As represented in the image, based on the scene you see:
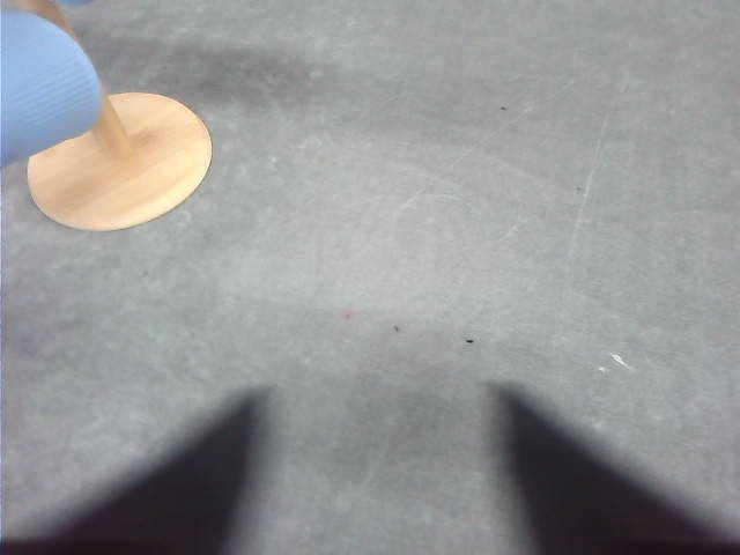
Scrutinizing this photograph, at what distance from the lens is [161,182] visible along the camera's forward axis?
1.419 feet

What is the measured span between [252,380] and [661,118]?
1.419 feet

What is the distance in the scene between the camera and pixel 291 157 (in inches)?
18.06

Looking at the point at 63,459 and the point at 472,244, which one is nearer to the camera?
the point at 63,459

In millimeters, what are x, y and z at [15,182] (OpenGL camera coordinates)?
(-306, 79, -440)

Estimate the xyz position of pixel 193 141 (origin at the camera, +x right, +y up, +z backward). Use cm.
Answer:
(-16.1, 11.6, -45.4)

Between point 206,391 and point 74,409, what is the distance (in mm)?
84

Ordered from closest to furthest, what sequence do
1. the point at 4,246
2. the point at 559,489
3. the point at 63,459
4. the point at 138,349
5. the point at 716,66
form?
1. the point at 559,489
2. the point at 63,459
3. the point at 138,349
4. the point at 4,246
5. the point at 716,66

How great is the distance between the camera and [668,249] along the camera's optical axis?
41.6 centimetres

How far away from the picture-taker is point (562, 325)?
38.1 centimetres

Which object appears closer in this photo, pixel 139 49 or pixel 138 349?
pixel 138 349

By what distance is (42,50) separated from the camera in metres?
0.289

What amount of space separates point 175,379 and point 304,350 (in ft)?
0.289

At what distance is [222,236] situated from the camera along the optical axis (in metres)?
0.415

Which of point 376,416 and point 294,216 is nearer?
point 376,416

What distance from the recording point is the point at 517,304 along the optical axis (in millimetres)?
388

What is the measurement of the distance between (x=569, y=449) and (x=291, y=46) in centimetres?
51.6

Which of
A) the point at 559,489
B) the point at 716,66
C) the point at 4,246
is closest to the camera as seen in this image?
the point at 559,489

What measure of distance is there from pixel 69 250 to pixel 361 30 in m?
0.354

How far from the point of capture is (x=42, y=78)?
288mm

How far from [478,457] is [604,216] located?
22.6 centimetres

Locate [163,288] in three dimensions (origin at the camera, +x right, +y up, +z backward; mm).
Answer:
(-161, -9, -390)

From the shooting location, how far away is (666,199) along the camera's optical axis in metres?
0.441
